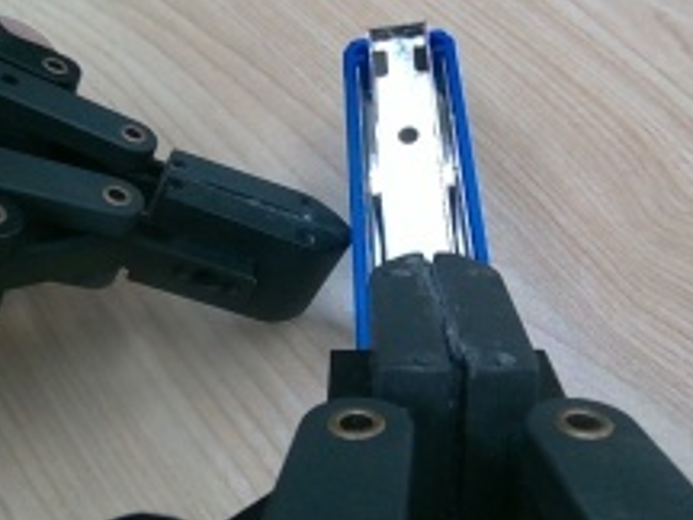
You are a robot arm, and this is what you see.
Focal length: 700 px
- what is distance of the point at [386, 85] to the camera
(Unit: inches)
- 5.4 inches
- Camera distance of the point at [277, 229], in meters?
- 0.135 meters
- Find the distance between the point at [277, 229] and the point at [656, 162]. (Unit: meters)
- 0.102 meters
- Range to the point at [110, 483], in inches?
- 5.9 inches
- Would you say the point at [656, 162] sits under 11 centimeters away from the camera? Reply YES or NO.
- NO
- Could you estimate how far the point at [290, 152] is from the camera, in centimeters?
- 19.4 centimeters
